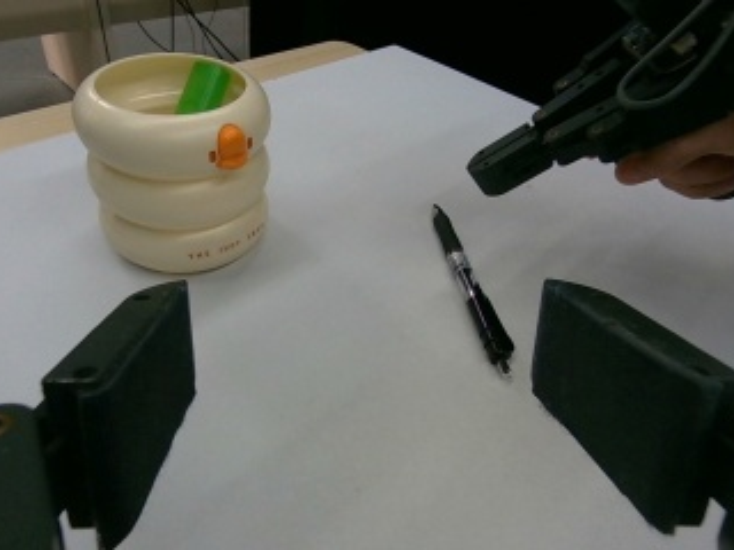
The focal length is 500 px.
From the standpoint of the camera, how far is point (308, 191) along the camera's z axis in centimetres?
37.4

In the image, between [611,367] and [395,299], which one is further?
[395,299]

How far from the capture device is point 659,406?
0.242ft

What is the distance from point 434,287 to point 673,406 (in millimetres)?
245

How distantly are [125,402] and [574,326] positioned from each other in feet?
0.243

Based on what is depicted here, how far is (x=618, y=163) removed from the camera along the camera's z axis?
27.3cm

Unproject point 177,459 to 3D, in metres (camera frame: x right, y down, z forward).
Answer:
(-0.082, 0.080, 0.209)

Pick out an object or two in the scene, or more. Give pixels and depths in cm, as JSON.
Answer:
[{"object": "cream pot", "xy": [173, 161], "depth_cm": 23.1}]

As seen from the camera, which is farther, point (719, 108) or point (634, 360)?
point (719, 108)

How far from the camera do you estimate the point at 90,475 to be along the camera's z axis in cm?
6.5

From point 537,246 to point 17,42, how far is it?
261.3 centimetres

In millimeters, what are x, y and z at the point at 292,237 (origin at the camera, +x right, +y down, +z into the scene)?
(-50, -25, 331)

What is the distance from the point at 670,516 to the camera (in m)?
0.074

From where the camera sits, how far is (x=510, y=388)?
268 mm

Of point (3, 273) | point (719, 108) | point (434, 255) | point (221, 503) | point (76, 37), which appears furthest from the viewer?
point (76, 37)

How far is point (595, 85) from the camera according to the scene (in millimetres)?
272

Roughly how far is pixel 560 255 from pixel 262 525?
0.268 metres

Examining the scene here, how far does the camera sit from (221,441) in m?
0.218
